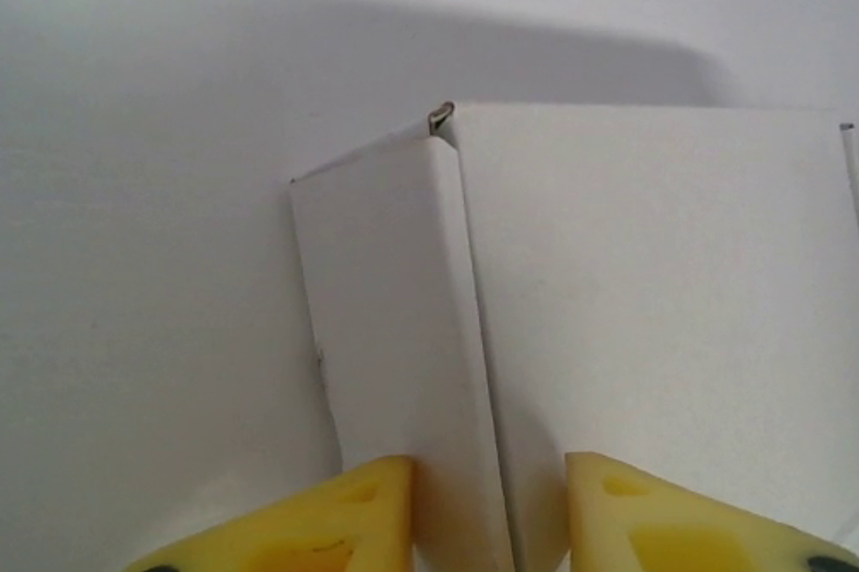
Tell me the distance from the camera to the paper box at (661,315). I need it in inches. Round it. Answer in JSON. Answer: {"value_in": 4}
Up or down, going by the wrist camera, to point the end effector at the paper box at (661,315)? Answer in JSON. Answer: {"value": "up"}
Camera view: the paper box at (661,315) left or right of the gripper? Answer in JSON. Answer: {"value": "right"}
